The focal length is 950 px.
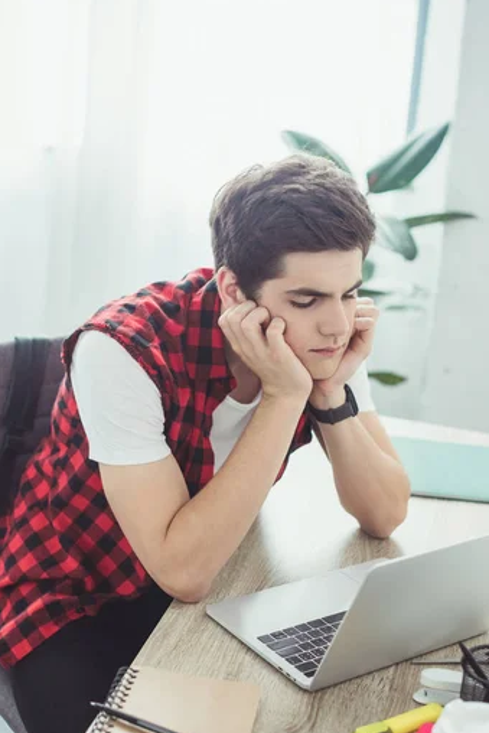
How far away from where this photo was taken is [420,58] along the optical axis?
268 centimetres

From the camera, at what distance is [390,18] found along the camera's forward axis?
254 cm

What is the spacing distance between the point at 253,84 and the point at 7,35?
2.08 feet

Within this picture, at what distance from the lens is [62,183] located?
2496 mm

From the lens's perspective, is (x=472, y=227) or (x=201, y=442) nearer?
(x=201, y=442)

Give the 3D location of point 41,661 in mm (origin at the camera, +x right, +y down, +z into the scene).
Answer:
(-263, 382, 1213)

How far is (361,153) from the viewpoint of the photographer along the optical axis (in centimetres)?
260

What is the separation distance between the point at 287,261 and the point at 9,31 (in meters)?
1.50

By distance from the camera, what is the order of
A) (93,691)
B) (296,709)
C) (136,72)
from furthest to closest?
1. (136,72)
2. (93,691)
3. (296,709)

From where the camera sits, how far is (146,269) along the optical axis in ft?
8.56

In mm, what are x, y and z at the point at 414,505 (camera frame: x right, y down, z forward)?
(261, 213, 1444)

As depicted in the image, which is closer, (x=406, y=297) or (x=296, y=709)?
(x=296, y=709)

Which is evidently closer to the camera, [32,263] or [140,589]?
[140,589]

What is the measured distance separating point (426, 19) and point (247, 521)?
196 centimetres

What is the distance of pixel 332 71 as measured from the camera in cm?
254

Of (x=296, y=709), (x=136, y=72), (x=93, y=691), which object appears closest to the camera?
(x=296, y=709)

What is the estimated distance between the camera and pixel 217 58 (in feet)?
8.18

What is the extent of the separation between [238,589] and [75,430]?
1.11 ft

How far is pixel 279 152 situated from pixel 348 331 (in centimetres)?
144

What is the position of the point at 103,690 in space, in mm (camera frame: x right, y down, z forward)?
(-178, 408, 1182)

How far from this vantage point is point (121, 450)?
3.74ft

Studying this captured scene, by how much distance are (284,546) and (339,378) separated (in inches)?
10.6

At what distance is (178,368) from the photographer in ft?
4.15
